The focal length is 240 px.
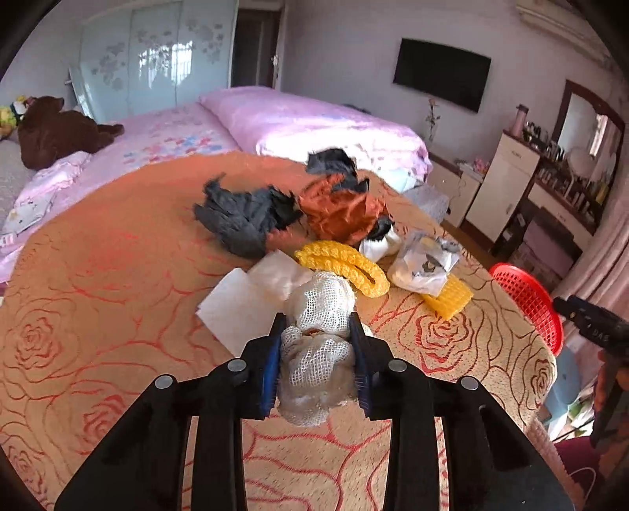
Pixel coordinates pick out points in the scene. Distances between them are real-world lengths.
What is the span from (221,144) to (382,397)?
95.2 cm

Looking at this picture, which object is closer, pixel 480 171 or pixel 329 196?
pixel 329 196

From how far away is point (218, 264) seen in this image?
0.20 metres

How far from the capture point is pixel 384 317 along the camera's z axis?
185 mm

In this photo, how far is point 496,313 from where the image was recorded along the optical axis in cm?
20.4

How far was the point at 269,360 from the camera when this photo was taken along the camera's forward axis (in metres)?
0.08

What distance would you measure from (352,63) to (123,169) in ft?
8.87

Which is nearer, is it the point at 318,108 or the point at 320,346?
the point at 320,346

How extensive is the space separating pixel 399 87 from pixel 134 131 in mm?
2252

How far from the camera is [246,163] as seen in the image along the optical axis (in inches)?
15.31

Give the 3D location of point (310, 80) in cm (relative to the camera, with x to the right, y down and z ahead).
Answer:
(-5.7, -260.3, 278.4)

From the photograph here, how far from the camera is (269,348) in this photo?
3.43 inches

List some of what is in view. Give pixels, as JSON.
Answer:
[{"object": "white foam net", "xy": [319, 354]}, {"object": "orange rose-patterned tablecloth", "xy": [99, 274]}]

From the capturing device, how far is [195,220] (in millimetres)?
235

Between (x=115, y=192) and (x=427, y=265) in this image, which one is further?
(x=115, y=192)

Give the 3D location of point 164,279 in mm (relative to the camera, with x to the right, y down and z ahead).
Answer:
(-125, 15, 174)

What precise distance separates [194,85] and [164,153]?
9.188 feet

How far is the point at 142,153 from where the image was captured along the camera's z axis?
71.8 centimetres
